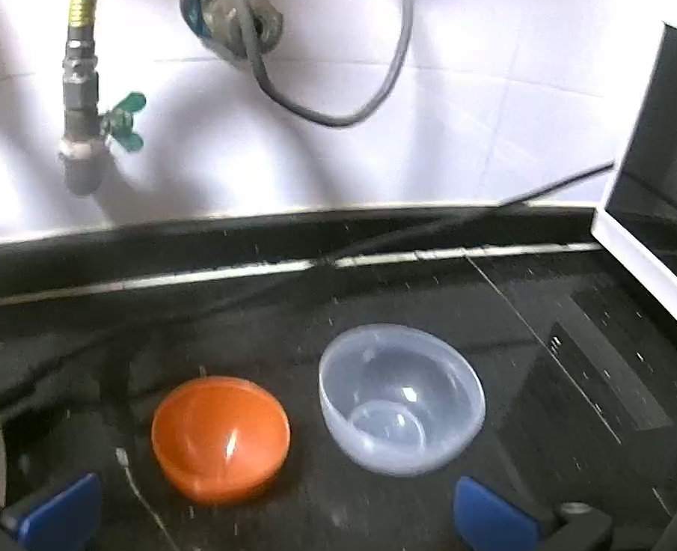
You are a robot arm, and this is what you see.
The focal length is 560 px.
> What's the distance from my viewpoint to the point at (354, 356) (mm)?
311 mm
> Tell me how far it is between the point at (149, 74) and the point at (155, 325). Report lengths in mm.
160 mm
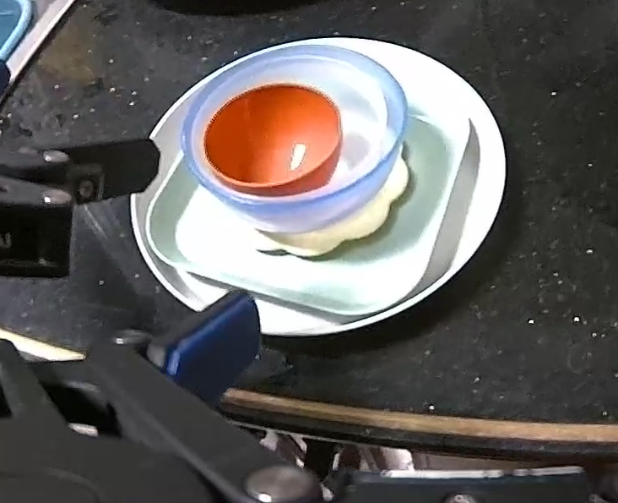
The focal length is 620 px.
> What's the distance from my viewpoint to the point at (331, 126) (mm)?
280 mm
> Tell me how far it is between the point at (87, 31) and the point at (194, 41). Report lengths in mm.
103 mm
